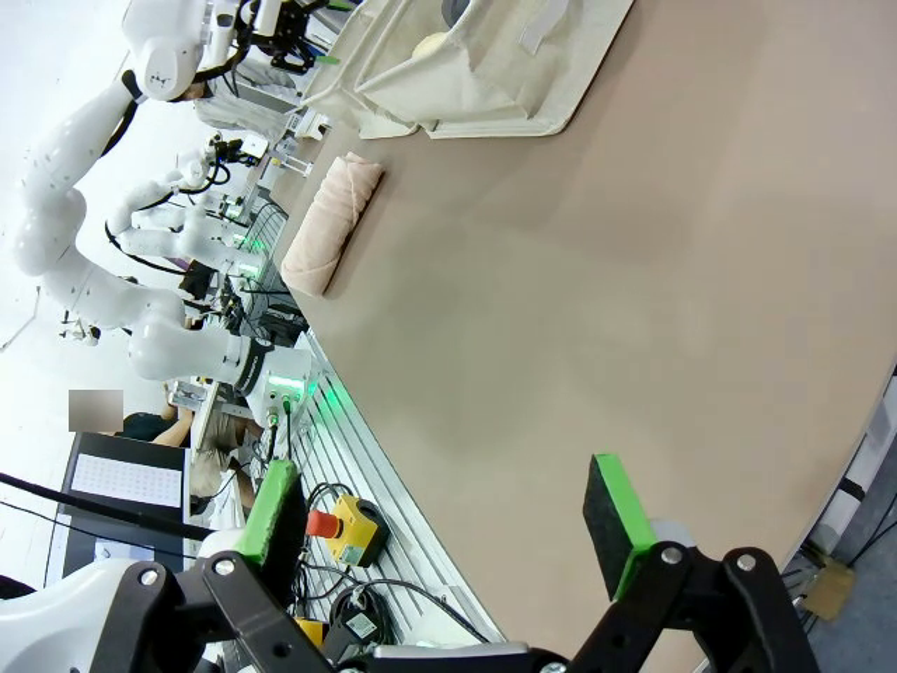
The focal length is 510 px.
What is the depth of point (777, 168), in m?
0.229
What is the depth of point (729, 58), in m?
0.271
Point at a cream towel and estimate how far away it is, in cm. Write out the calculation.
Pixel: (332, 225)
Endpoints: (296, 291), (362, 158)
Apparent span = √((362 − 296)² + (291 − 158)²) = 148 px
Physical span ≈ 21.8 cm
Distance from the camera = focal length × physical span / apparent span = 510 × 21.8 / 148 = 75.1 cm
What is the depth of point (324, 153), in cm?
112.7
